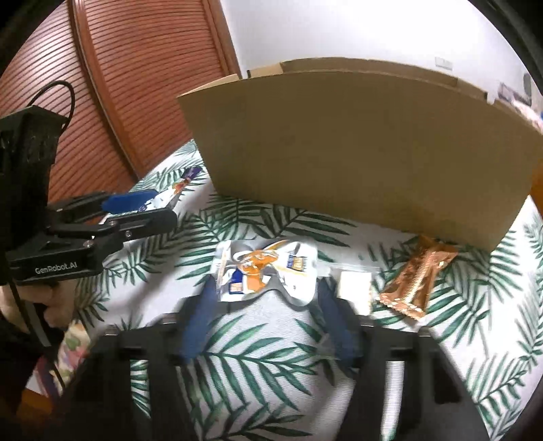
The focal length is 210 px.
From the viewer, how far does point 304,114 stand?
0.390 ft

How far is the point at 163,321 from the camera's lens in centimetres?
7.3

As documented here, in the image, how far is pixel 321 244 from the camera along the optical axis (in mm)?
162

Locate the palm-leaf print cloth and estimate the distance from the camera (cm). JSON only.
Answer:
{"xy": [257, 366], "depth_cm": 10.7}

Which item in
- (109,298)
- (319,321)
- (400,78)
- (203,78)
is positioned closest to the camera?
(400,78)

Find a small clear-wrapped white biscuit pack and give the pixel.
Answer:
[355,288]

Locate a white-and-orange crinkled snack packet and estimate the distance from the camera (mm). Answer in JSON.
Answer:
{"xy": [264, 271], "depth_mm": 142}

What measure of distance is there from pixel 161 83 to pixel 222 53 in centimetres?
44.9

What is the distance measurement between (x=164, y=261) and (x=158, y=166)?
25.3 cm

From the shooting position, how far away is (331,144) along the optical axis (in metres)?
0.127

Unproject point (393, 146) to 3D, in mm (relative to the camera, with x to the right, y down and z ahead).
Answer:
(79, -48, 105)

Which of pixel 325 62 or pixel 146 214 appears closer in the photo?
pixel 146 214

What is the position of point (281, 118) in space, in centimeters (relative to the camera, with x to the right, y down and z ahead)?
(1.1, -7.2, 12.9)

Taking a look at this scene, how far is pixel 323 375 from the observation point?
0.096 metres

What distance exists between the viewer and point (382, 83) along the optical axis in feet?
0.262

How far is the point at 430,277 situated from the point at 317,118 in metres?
0.127

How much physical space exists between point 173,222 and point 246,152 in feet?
0.271

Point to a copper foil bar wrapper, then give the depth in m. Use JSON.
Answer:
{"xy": [417, 274], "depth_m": 0.107}

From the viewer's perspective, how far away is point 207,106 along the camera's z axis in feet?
0.475

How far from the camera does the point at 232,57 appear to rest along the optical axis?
1.542 m

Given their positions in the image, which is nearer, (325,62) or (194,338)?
(194,338)
